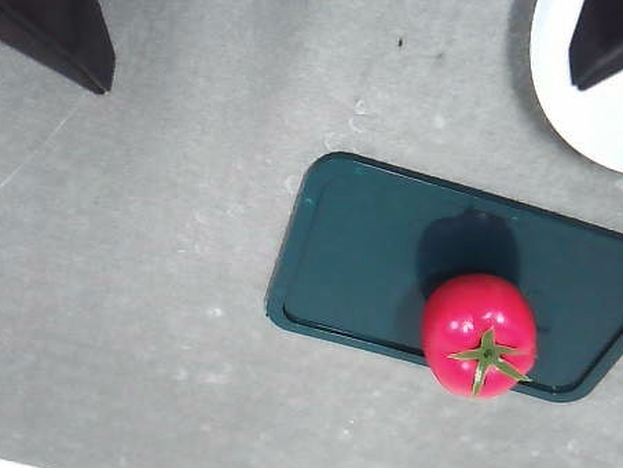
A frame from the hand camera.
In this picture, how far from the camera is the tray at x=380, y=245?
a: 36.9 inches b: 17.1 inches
b
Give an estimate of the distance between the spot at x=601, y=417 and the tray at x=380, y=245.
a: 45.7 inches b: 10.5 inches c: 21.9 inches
b
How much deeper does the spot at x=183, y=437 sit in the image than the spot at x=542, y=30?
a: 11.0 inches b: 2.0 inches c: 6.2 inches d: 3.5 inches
a
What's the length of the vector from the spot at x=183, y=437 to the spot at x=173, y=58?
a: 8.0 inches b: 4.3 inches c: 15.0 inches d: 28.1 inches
c
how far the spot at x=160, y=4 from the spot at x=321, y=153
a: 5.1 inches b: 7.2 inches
a
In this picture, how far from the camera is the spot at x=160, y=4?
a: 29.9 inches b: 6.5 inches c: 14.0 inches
c
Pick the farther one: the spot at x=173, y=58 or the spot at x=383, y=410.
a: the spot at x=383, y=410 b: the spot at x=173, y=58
a
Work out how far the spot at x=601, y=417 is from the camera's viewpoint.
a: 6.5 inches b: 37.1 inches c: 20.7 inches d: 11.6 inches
c
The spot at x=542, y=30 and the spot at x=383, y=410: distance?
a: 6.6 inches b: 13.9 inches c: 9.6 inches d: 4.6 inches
b
